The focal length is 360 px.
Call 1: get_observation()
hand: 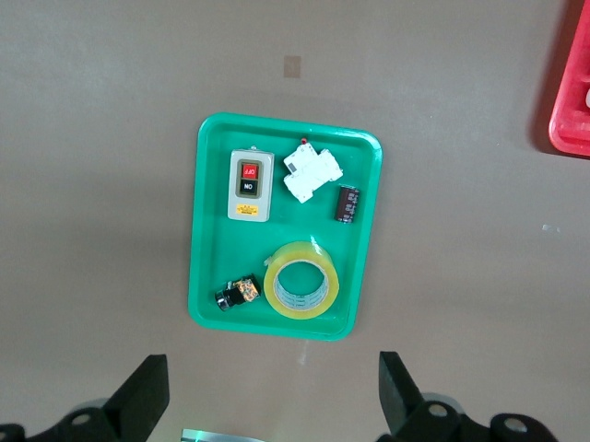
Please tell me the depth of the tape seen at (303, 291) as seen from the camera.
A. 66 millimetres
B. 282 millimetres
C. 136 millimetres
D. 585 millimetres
D
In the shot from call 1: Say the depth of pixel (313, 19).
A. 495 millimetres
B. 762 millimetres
A
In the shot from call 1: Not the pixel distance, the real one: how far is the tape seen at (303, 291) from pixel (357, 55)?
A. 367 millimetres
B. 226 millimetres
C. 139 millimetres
A
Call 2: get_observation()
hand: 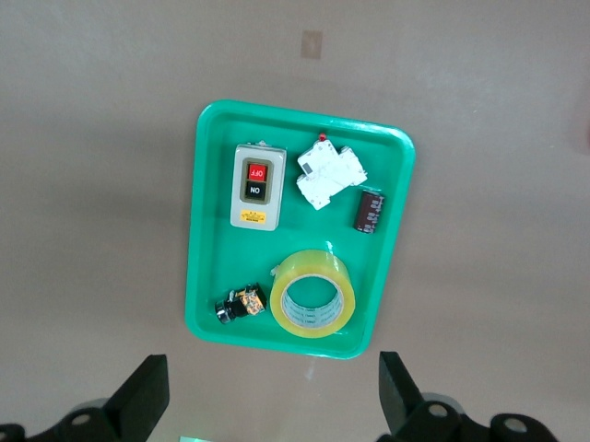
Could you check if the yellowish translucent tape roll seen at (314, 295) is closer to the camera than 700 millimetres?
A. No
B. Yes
B
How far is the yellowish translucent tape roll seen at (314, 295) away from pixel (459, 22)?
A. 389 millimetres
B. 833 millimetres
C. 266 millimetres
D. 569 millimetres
A
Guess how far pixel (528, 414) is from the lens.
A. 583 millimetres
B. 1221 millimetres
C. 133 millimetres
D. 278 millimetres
A
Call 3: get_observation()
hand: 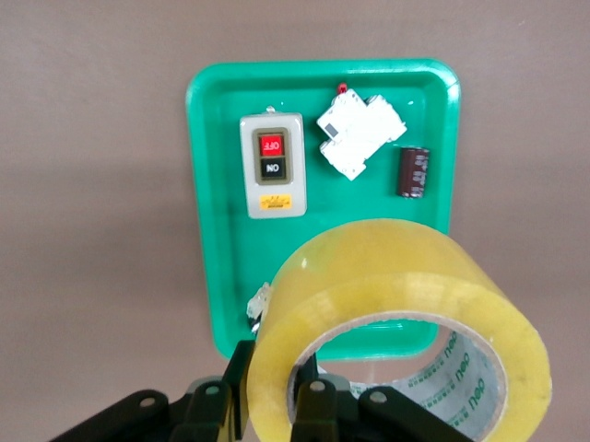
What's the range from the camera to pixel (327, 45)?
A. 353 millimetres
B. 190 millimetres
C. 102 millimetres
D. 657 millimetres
A
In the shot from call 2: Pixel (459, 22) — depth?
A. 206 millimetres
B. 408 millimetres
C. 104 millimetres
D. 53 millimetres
B
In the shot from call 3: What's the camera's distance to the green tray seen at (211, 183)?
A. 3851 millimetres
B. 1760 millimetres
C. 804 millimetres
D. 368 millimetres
D
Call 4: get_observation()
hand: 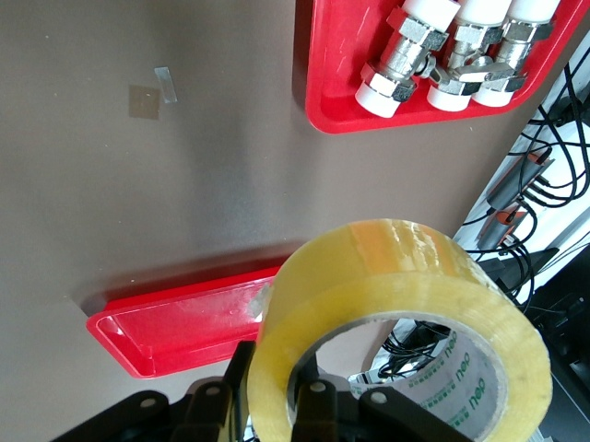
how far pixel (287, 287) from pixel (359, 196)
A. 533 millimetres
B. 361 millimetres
B
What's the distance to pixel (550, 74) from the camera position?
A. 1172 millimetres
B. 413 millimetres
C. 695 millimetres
B
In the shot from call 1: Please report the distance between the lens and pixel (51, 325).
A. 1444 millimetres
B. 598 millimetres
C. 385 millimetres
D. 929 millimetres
B
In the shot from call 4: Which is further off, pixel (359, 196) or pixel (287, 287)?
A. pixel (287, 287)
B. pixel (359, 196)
B
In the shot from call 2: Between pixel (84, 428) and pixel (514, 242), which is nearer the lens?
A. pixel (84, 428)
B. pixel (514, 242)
A
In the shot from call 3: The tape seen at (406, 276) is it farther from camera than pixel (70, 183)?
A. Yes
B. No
B
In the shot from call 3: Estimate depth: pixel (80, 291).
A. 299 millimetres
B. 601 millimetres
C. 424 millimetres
C
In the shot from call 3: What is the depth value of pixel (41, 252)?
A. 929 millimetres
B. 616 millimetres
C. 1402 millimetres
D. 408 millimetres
D
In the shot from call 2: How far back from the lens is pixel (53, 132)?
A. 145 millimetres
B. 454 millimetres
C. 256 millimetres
B
